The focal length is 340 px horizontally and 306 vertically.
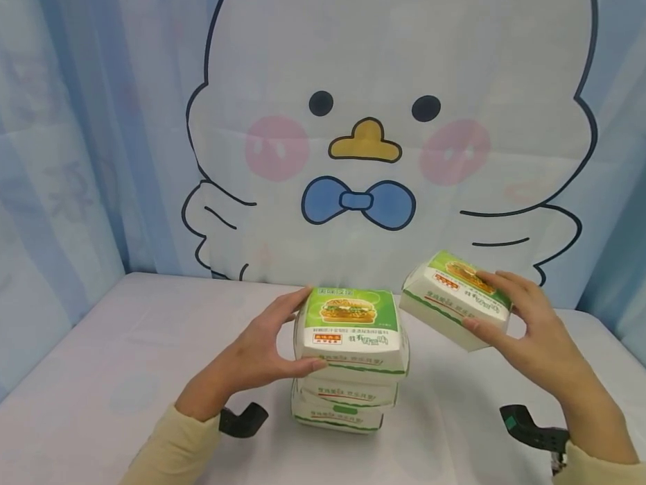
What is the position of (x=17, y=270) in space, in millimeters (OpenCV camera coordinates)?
(-456, 46, 458)

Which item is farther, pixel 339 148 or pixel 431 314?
pixel 339 148

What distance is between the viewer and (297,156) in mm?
585

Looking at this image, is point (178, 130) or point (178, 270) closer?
point (178, 130)

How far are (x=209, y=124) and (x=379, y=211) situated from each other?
35.6cm

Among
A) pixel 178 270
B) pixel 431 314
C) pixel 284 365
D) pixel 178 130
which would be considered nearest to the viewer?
pixel 284 365

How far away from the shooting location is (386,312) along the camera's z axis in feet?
1.292

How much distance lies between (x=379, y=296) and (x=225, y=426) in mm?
239

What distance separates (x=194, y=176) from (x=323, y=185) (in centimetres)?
24.2

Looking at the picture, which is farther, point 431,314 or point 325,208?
point 325,208

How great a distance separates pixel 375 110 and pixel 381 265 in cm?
32.2

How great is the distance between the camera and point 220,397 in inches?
13.62

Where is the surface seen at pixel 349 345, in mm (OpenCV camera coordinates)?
(28, 121, 359)

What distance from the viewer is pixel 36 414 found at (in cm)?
43.3

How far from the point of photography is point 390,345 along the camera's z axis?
355 mm

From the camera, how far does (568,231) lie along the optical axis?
0.636 metres

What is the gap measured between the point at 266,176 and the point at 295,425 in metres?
0.436

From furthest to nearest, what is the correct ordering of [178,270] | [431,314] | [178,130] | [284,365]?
[178,270] > [178,130] > [431,314] > [284,365]

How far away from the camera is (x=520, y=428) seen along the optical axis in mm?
365

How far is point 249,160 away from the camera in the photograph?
0.587 m

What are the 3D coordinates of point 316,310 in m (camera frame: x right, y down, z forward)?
(-0.008, 0.090, 0.402)

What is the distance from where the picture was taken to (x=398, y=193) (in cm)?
61.8

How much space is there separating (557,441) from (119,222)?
786mm
